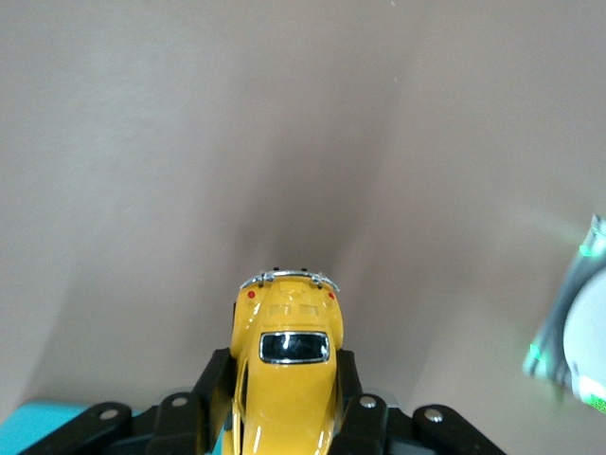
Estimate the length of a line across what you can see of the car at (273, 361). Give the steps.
True span ≈ 3.9 cm
Edge pixels: (236, 361), (336, 363)
Apparent span = √((336 − 236)² + (363 − 361)²) = 100 px
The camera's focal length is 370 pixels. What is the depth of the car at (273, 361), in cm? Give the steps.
Depth = focal length × true span ÷ apparent span = 370 × 3.9 ÷ 100 = 14.4 cm
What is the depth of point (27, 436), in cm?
25.4
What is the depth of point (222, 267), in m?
0.289
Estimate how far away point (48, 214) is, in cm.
24.9
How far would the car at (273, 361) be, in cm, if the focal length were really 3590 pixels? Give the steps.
Depth = focal length × true span ÷ apparent span = 3590 × 3.9 ÷ 100 = 140.0 cm
